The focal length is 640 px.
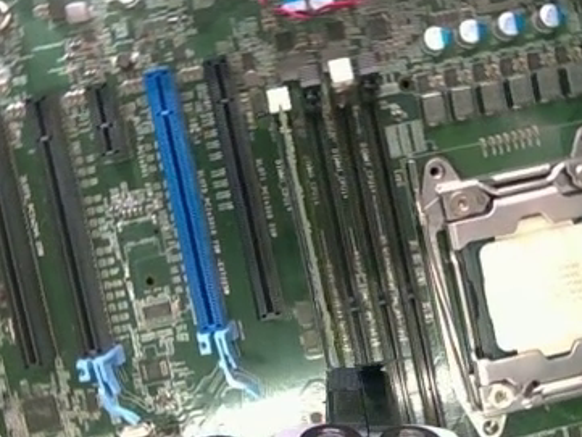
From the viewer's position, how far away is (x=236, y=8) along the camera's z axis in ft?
0.723

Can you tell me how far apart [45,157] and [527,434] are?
0.195 meters

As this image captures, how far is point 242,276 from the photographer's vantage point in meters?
0.226

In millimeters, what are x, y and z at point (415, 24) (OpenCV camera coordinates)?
(44, -68, 219)

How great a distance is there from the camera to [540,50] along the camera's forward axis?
21.8cm

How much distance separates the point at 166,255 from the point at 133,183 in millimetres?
28

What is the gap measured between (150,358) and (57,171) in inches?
2.85

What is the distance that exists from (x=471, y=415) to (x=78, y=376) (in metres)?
0.140

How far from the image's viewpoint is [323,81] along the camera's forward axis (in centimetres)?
21.6

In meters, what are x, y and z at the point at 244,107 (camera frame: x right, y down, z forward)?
(-0.016, -0.039, 0.222)

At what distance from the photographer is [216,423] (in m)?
0.230

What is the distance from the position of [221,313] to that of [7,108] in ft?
0.338

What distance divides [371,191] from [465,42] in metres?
0.061

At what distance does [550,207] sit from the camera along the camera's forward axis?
0.217 meters

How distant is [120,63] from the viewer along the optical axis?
0.220 meters

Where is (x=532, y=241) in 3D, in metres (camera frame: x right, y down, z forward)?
(0.084, 0.008, 0.217)

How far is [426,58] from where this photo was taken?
220 mm

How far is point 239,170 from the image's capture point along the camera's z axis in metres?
0.214
